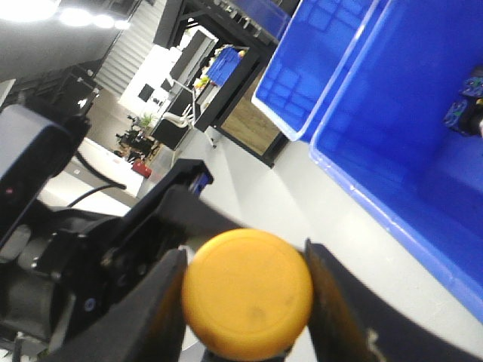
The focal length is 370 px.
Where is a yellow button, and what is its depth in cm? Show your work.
Position in the image: (247, 284)
Endpoints: (182, 295), (312, 295)
Apparent size = 312 − 182 = 130 px
True size ≈ 3.4 cm
Depth = focal length × true size ÷ apparent size = 370 × 3.4 ÷ 130 = 9.7 cm
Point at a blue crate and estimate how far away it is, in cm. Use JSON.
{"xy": [383, 141], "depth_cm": 48.1}
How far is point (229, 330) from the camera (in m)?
0.095
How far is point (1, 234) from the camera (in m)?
0.150
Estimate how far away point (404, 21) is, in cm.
43.9
